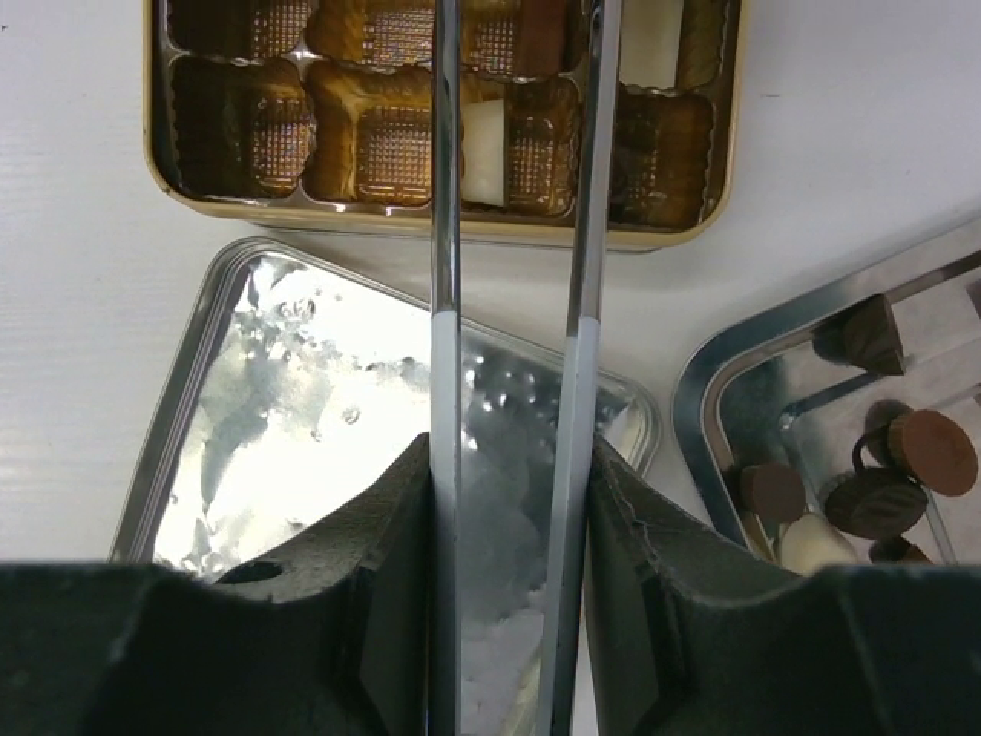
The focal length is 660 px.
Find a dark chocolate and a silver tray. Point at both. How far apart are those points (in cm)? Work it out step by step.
Dark chocolate: pixel (871, 336), depth ≈ 24.5 cm
Silver tray: pixel (776, 402), depth ≈ 26.6 cm
Difference across the image ≈ 3.7 cm
Depth difference = 26.6 - 24.5 = 2.1 cm
Total distance = √(difference across the image² + depth difference²) = √(3.7² + 2.1²) = 4.3 cm
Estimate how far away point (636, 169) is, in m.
0.223
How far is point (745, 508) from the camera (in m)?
0.263
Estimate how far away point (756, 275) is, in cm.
26.0
